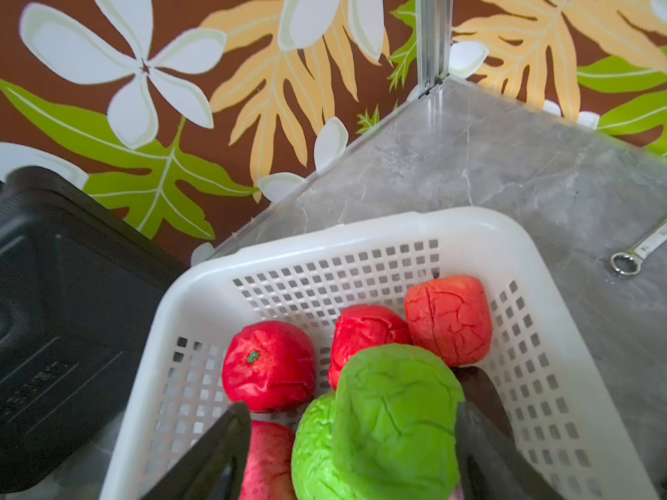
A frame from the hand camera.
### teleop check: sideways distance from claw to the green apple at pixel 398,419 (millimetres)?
20 mm to the right

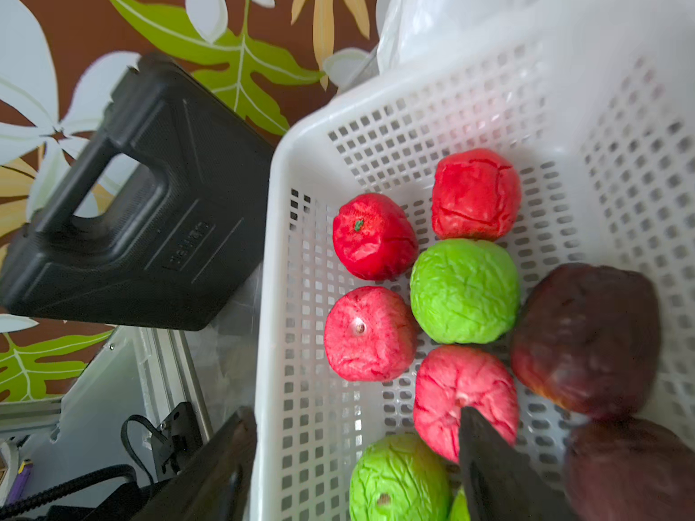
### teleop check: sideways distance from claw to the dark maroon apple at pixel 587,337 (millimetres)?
122 mm to the right

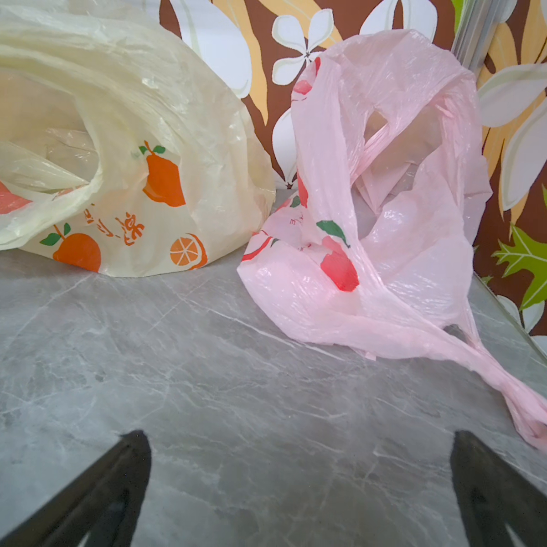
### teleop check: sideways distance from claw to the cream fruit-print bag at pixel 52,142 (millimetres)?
298 mm to the left

